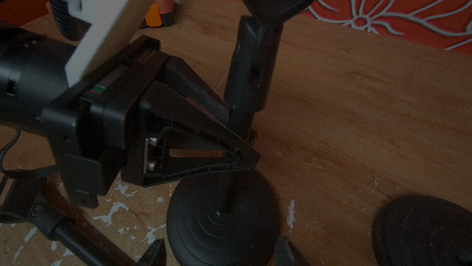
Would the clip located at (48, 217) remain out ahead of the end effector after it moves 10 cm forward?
No
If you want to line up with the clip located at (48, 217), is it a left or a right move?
Left
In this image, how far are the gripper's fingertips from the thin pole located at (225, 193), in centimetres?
7.7 cm
